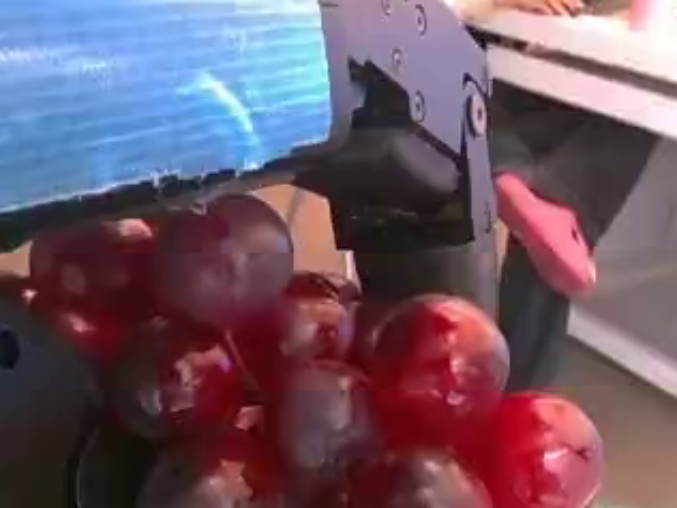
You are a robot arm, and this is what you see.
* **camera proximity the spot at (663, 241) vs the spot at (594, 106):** The spot at (594, 106).
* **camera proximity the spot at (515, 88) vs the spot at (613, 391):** The spot at (515, 88).
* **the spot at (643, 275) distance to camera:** 1.92 meters.
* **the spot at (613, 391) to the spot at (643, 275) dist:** 0.28 meters.
